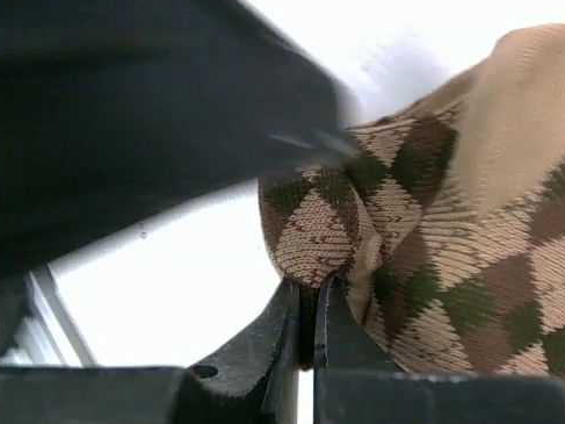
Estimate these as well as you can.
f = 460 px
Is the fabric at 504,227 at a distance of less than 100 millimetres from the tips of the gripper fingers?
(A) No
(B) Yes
(B)
